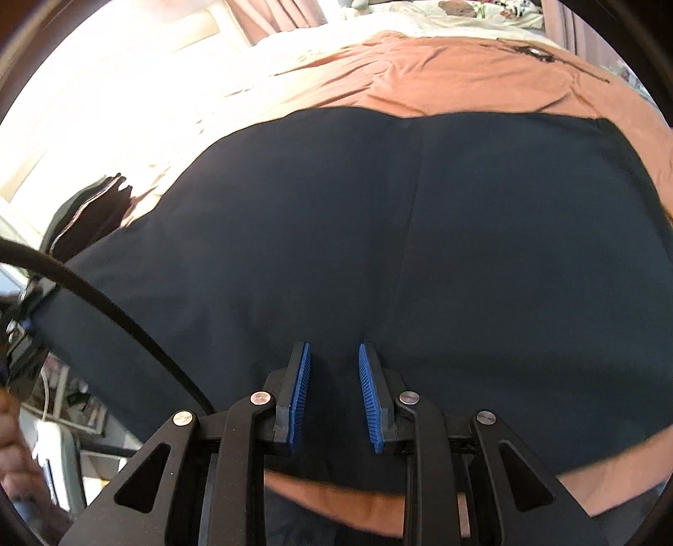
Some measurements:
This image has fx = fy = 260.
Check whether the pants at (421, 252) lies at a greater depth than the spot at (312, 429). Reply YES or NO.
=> YES.
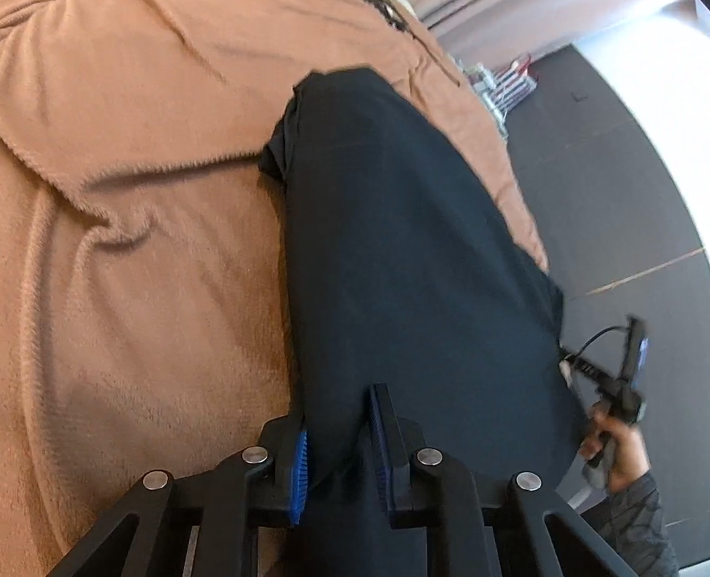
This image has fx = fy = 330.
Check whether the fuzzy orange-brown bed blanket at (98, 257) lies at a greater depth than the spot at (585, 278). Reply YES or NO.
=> NO.
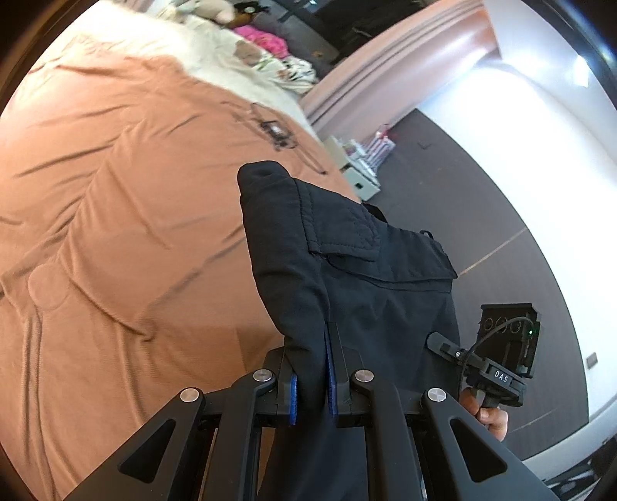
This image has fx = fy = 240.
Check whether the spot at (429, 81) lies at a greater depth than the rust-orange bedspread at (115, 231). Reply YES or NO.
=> YES.
